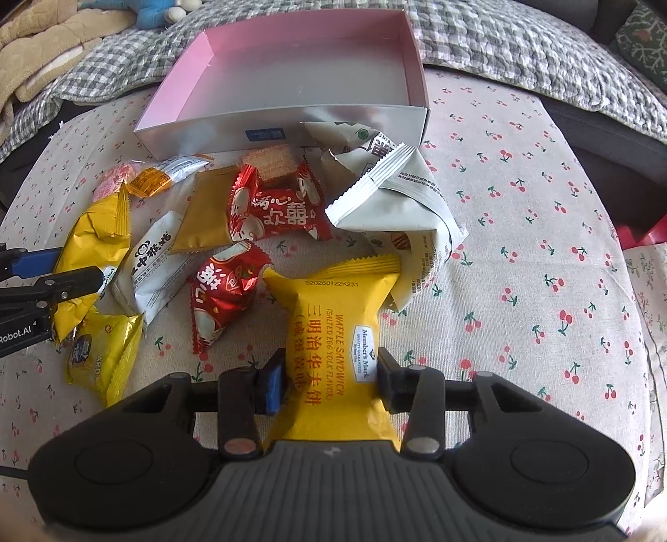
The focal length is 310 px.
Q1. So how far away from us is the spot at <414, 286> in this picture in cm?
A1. 16.1 centimetres

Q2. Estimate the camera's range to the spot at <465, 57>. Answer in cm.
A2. 27.7 centimetres

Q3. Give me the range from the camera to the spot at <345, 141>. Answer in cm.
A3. 18.0 centimetres

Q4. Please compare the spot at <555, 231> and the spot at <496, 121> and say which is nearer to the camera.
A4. the spot at <555, 231>

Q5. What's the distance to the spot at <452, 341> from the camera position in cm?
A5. 16.8 centimetres

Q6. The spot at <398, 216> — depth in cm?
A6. 14.2 centimetres

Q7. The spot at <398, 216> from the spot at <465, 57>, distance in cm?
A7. 30.8 centimetres

